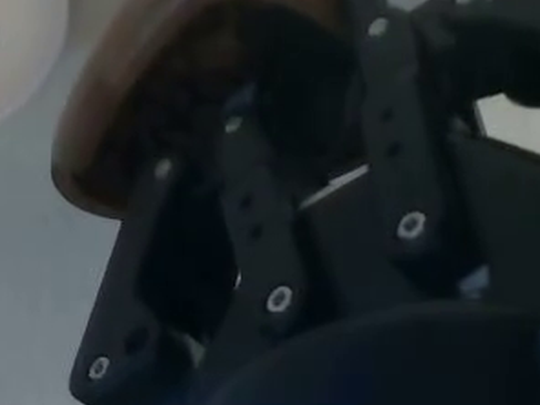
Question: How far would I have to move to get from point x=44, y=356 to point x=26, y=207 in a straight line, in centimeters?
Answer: About 10.1 cm.

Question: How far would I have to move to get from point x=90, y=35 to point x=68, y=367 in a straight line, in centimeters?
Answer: About 19.9 cm.

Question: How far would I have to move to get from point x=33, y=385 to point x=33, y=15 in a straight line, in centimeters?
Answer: About 24.2 cm.

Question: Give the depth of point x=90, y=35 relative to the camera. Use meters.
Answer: About 0.426 m.

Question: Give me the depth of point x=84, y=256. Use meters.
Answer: About 0.506 m.

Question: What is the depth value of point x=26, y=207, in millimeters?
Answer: About 481 mm.

